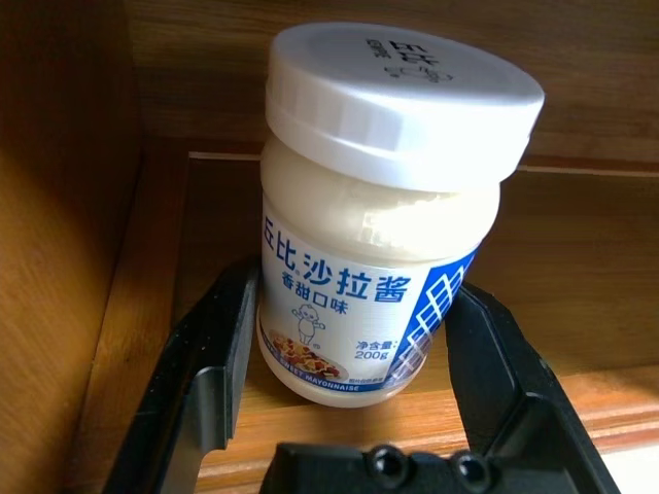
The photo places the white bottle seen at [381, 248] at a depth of 7.3 cm.
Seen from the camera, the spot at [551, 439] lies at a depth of 6.8 cm.
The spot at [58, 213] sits 9.3 cm from the camera.
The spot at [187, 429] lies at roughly 6.4 cm from the camera.
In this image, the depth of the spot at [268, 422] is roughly 10.8 cm.
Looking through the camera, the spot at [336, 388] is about 10.2 cm away.
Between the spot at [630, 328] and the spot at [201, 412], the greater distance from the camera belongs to the spot at [630, 328].
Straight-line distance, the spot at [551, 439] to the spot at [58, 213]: 11.2 cm.
